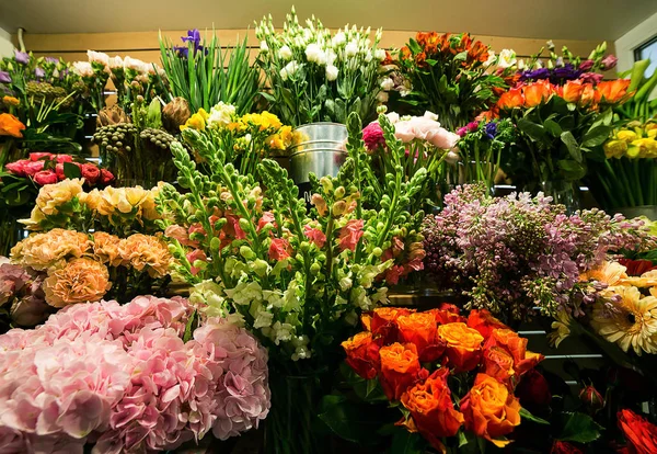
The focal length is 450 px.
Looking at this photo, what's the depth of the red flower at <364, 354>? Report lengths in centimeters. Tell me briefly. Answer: The distance between the lens and the red flower at <364, 354> is 51.9 cm.
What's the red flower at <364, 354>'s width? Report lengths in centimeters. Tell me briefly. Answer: A gripper closing on the red flower at <364, 354> needs an opening of about 5.3 cm.
